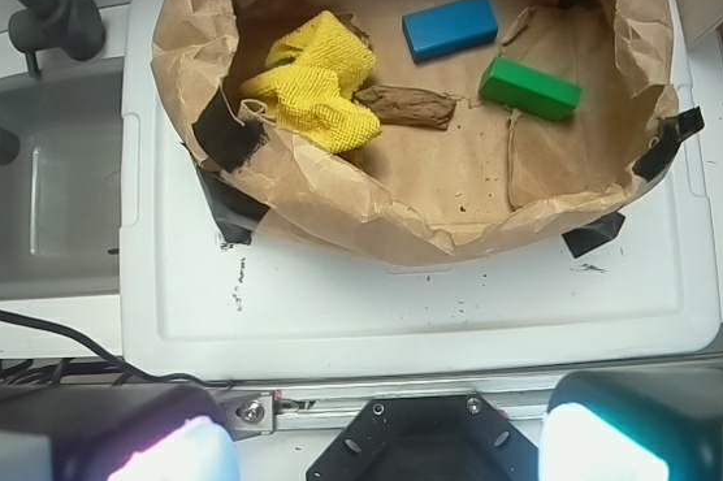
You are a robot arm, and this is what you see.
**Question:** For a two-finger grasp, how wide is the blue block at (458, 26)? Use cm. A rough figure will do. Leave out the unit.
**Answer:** 3

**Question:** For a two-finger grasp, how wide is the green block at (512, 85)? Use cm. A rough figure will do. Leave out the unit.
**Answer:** 3

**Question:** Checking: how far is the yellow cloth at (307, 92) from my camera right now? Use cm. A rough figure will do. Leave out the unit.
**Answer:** 24

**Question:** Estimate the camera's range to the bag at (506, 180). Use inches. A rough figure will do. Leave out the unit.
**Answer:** 11

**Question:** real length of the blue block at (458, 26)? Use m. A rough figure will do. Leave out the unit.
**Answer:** 0.06

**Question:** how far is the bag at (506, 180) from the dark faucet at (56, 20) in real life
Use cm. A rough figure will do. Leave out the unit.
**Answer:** 34

